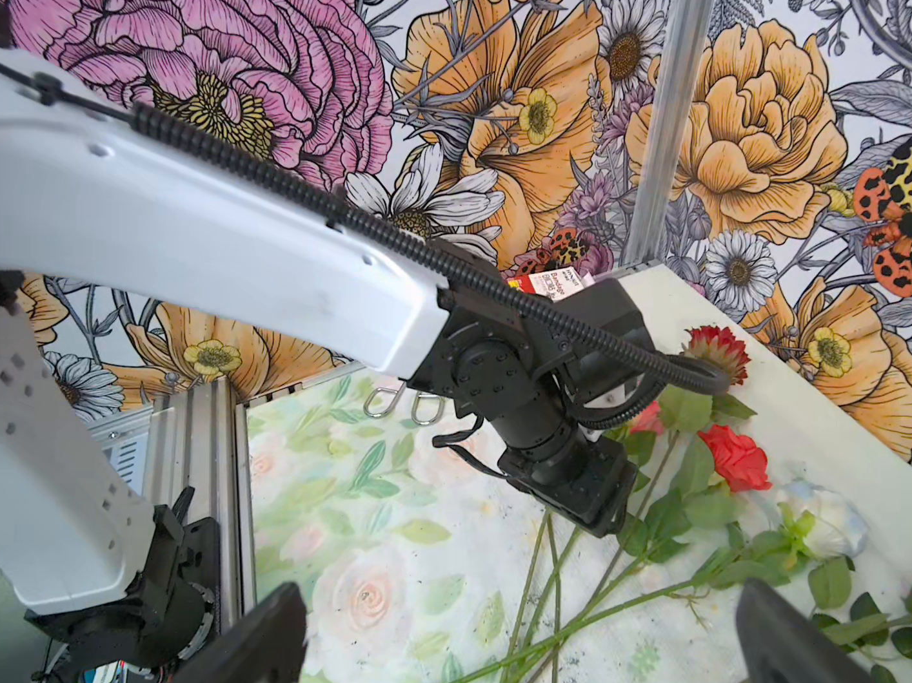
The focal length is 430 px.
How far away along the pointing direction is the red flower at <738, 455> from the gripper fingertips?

30.4 centimeters

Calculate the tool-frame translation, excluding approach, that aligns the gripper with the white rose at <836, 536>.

29.5 centimeters to the right / 23.6 centimeters down

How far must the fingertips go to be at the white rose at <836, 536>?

44.2 centimeters

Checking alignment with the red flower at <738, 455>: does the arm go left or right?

right

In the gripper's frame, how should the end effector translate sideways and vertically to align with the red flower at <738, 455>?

23.0 centimeters to the right / 20.9 centimeters down

